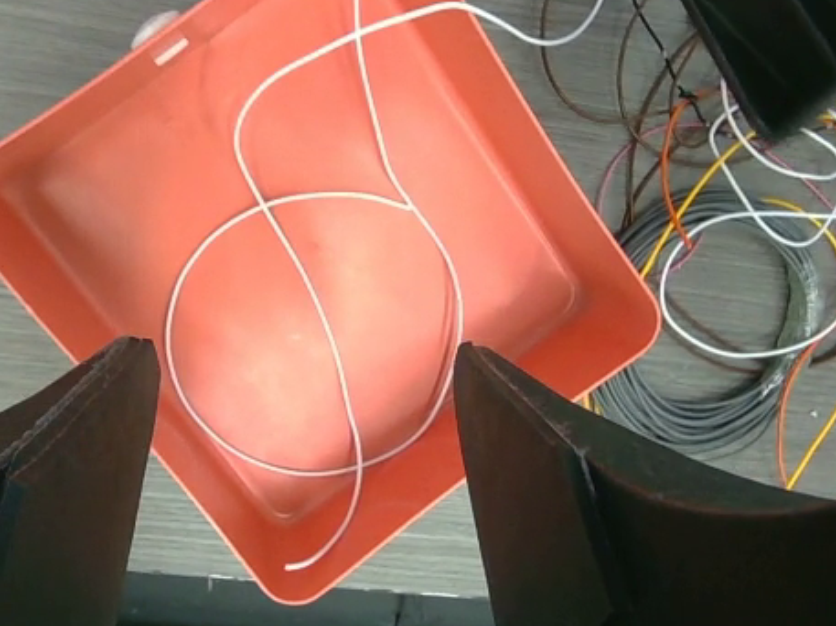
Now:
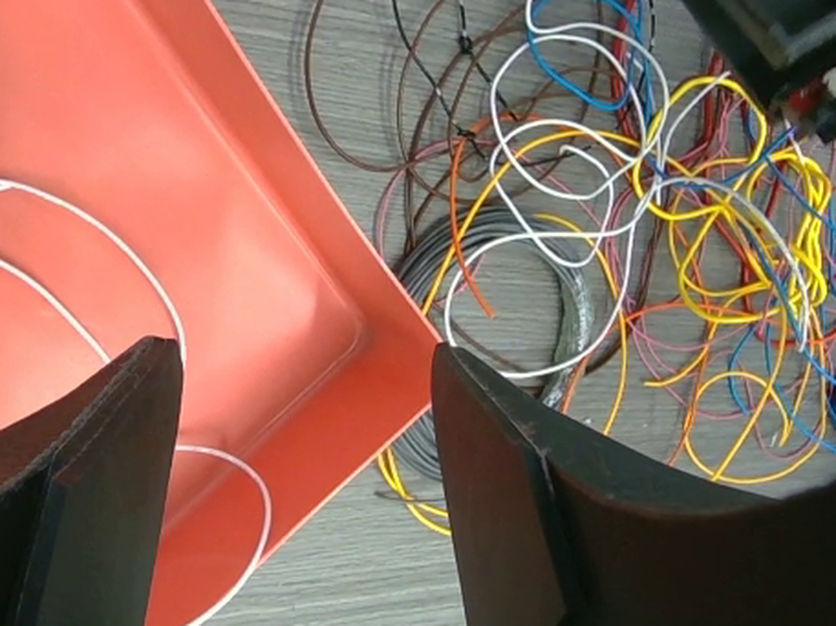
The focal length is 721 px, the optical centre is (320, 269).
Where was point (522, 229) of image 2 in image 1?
[744, 208]
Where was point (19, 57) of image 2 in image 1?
[304, 51]
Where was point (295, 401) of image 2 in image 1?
[511, 354]
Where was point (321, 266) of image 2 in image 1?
[542, 234]
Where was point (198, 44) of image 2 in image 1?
[448, 36]
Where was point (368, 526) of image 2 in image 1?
hidden
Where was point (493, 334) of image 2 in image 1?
[710, 313]
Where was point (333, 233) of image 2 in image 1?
[556, 199]
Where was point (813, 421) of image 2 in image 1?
out of view
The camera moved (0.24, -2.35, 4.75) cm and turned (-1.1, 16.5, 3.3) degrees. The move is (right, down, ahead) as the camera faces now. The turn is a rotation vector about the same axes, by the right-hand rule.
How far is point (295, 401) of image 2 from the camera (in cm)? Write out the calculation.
Same point in image 1: (511, 354)
Lens distortion: small
Corrected for the turn = (511, 354) rotated by (1.1, -16.5, -3.3) degrees = (303, 332)
Shift in y = 332 - 401 = -69 px
Pixels from centre = 332 - 269 = 63 px
Depth = (focal length * move down - pixels from centre * move ahead) / shift = (721 * (-2.35) - 63 * 4.75) / (-69) = (-1694.35 - 299.25) / (-69) = -1993.6 / (-69) = 28.9 cm
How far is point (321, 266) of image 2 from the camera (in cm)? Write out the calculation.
Same point in image 1: (542, 234)
Lens distortion: small
Corrected for the turn = (542, 234) rotated by (1.1, -16.5, -3.3) degrees = (325, 216)
Shift in y = 216 - 266 = -50 px
Pixels from centre = 216 - 269 = -53 px
Depth = (focal length * move down - pixels from centre * move ahead) / shift = (721 * (-2.35) - (-53) * 4.75) / (-50) = (-1694.35 - (-251.75)) / (-50) = -1442.6 / (-50) = 28.9 cm
